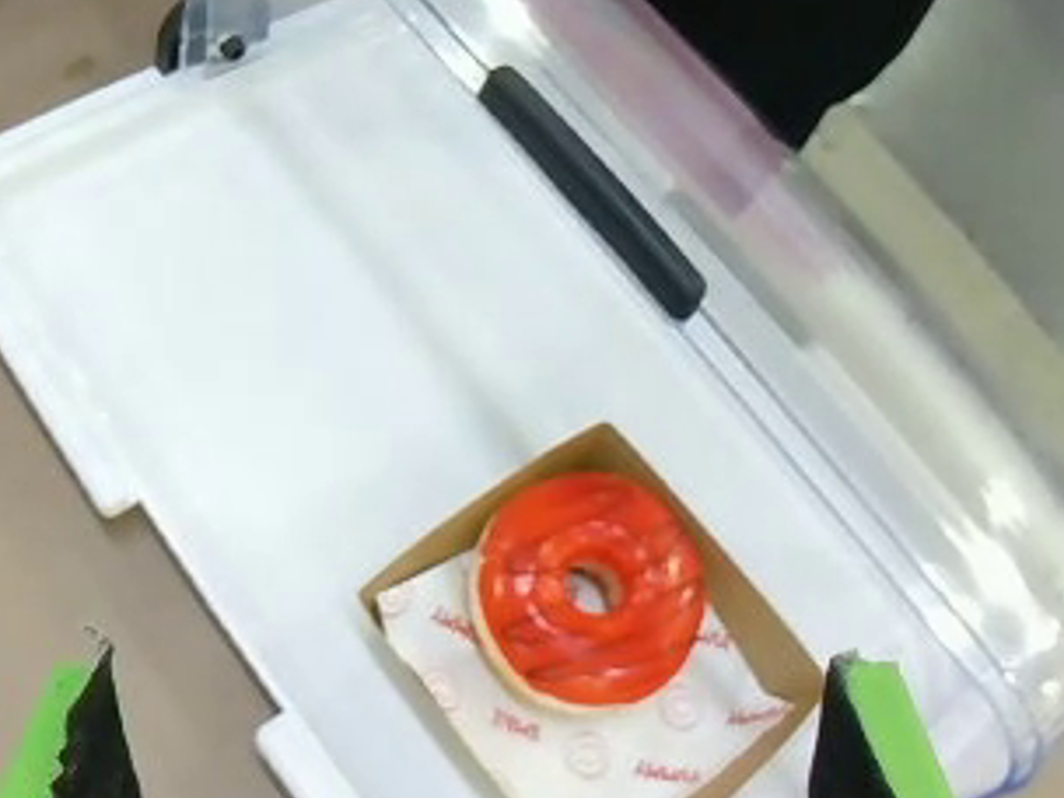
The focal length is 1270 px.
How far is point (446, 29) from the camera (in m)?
0.387
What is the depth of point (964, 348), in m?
0.394
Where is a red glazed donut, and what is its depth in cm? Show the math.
Location: (565, 652)
Edge pixels: (589, 474), (589, 708)
Size in pixels = 708 - 474 = 234 px
Physical size ≈ 9.1 cm
Depth = focal length · physical size / size in pixels = 1270 · 9.1 / 234 = 49.4 cm
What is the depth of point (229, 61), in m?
0.562
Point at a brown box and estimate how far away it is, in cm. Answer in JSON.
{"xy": [775, 652], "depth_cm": 48.4}
